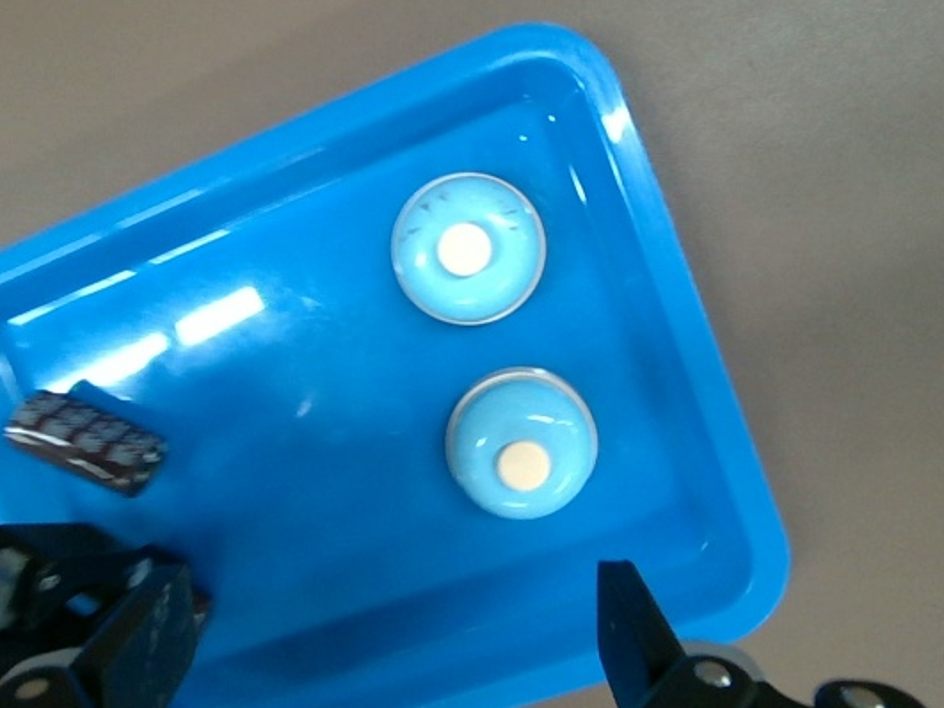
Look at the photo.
Q: lateral/vertical alignment correction for the tray @ <386, 611>
A. left: 1.3 cm; down: 9.4 cm
B. left: 1.3 cm; up: 9.4 cm
A: A. left: 1.3 cm; down: 9.4 cm
Q: After going 11 cm forward, am I still short of the tray @ <386, 611>?
A. No
B. Yes
A: B. Yes
